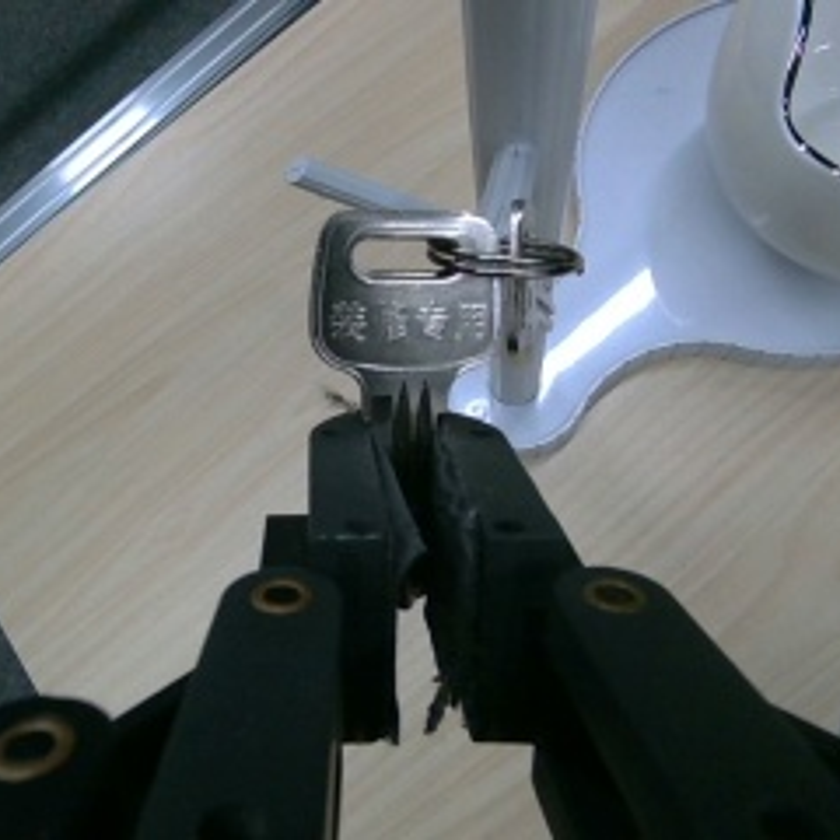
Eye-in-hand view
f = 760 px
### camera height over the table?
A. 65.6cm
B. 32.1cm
B

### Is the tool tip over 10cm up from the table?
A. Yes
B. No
A

